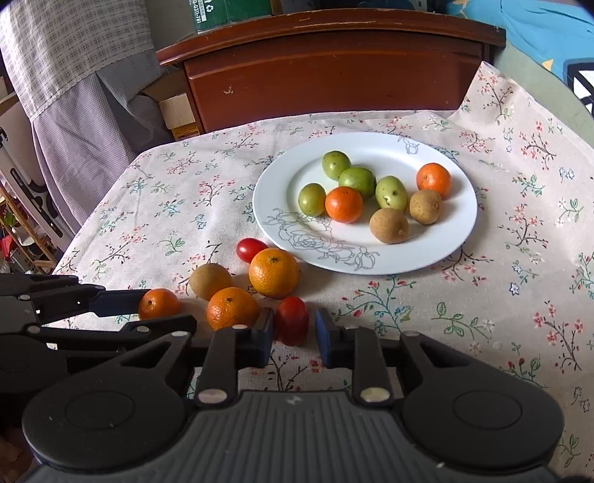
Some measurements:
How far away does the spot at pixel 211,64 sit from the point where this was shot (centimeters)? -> That's 31.6 centimeters.
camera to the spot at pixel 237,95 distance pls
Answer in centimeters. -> Estimated at 35.4 centimeters.
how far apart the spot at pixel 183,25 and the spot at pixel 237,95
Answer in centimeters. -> Estimated: 52.9 centimeters.
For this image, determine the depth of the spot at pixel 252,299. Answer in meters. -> Roughly 0.156 meters from the viewpoint.
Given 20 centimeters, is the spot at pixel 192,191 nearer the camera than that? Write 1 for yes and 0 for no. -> 0
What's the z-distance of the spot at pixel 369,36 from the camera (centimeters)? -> It's about 26.4 centimeters away.
